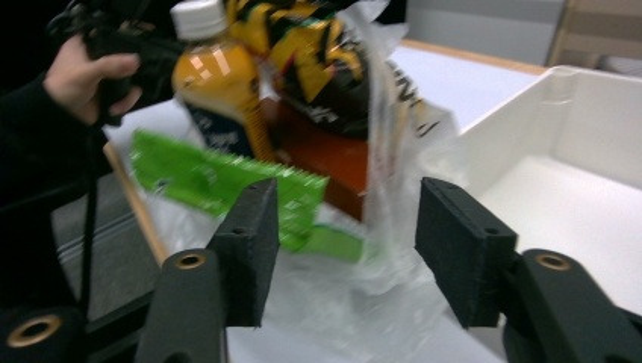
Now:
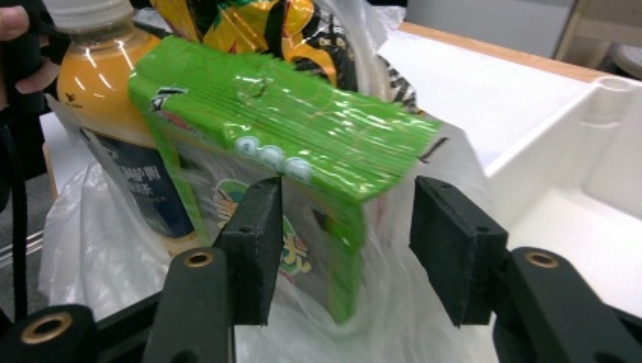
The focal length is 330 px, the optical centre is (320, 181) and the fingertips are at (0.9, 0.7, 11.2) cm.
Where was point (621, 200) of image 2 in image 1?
[579, 160]
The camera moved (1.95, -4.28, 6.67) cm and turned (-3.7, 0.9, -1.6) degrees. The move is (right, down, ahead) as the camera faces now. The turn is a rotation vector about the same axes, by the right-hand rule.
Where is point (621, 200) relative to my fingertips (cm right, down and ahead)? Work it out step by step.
In image 1: (579, 160)
Lens distortion: small
With the camera's turn undone = (579, 160) rotated by (3.7, -0.9, 1.6) degrees = (573, 146)
Parallax in y = 146 - 200 = -54 px
Pixels from centre = 146 - 181 = -35 px
Depth = (focal length × move down - pixels from centre × move ahead) / parallax = (330 × (-4.28) - (-35) × 6.67) / (-54) = (-1412.4 - (-233.45)) / (-54) = -1178.95 / (-54) = 21.8 cm
Right of the camera ≈ 20.1 cm
Down from the camera ≈ 1.3 cm
From the fingertips = (right, down, depth) - fingertips = (20.1, 1.3, 21.8) - (0.9, 0.7, 11.2) = (19.2, 0.6, 10.6) cm
Between the fingers? no
